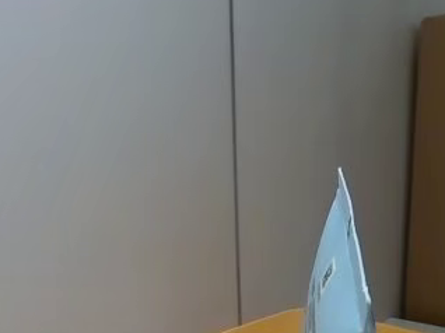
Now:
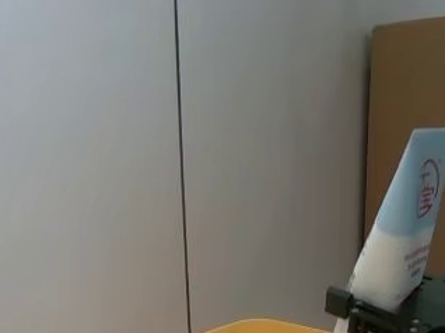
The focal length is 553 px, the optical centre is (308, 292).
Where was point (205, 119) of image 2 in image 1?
[257, 113]
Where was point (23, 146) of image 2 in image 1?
[90, 140]
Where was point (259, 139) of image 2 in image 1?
[308, 132]
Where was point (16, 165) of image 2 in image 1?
[84, 158]
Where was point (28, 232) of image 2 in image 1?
[94, 222]
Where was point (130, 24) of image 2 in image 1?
[189, 22]
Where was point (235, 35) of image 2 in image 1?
[287, 31]
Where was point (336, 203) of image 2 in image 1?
[382, 196]
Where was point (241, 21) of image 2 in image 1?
[293, 17]
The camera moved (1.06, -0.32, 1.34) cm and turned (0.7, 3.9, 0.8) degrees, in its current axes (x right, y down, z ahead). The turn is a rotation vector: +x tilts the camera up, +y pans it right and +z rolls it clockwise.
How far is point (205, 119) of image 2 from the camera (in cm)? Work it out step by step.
Match in image 1: (257, 113)
Lens distortion: small
Corrected for the turn = (257, 113) rotated by (-0.7, -3.9, -0.8) degrees = (217, 120)
Disparity in x = 217 − 205 = 12 px
Pixels from centre = 217 − 308 = -91 px
Depth = (focal length × move right − pixels from centre × move ahead) ÷ disparity = (553 × 1.06 − (-91) × 1.34) ÷ 12 = (586.18 − (-121.94)) ÷ 12 = 708.12 ÷ 12 = 59.0 cm
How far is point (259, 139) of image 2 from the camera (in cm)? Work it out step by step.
Match in image 1: (308, 132)
Lens distortion: small
Corrected for the turn = (308, 132) rotated by (-0.7, -3.9, -0.8) degrees = (268, 139)
Disparity in x = 268 − 259 = 9 px, too small to triangulate
Depth ≈ 68.0 cm
